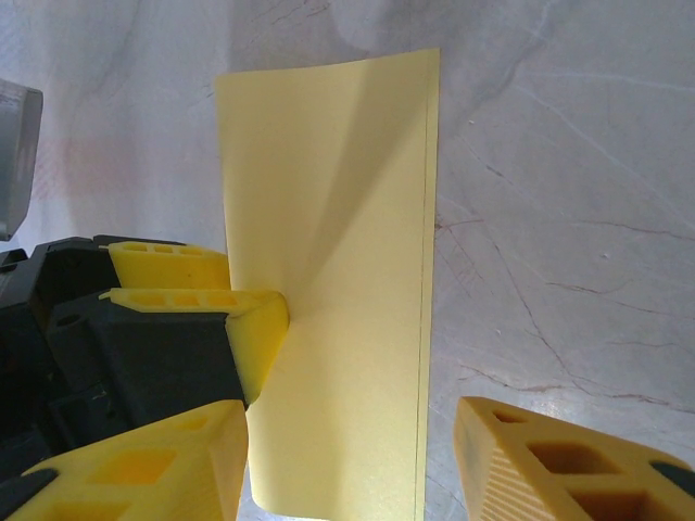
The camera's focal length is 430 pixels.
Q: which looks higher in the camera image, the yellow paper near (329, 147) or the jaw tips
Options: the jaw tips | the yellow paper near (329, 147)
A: the yellow paper near (329, 147)
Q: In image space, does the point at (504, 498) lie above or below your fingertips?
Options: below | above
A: below
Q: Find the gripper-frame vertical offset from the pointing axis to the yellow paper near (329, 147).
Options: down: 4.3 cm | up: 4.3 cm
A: up: 4.3 cm
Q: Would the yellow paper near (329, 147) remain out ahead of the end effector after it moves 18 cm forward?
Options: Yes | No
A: No
